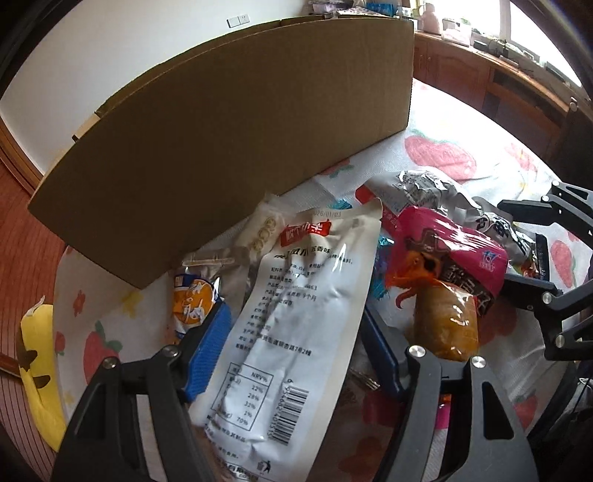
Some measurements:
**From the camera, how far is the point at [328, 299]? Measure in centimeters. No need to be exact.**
9 centimeters

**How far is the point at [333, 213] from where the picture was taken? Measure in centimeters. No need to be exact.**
14 centimeters

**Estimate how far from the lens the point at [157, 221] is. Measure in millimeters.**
123 millimeters

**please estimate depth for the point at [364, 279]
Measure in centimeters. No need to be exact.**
10 centimeters

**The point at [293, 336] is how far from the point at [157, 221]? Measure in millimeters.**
106 millimeters

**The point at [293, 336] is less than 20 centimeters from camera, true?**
yes

